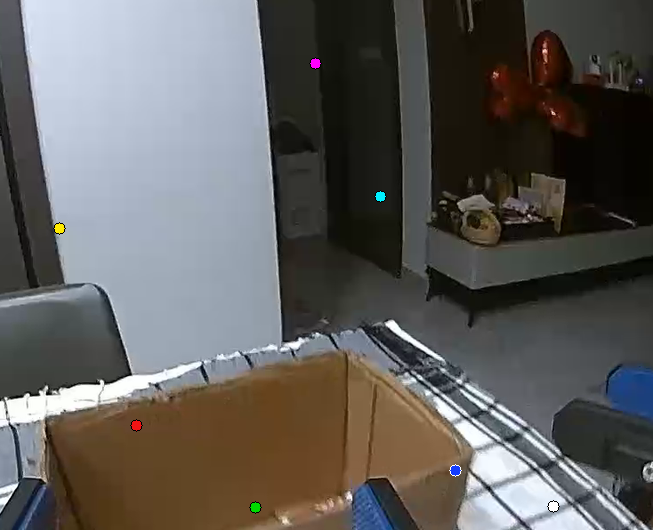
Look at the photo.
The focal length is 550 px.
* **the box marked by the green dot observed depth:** 41.3 cm
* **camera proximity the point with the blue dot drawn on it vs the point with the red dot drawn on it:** The point with the blue dot drawn on it
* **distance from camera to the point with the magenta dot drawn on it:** 360.9 cm
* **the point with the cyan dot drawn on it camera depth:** 315.0 cm
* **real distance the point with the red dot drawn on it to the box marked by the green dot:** 13.6 cm
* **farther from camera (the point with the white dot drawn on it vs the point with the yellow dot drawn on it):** The point with the yellow dot drawn on it
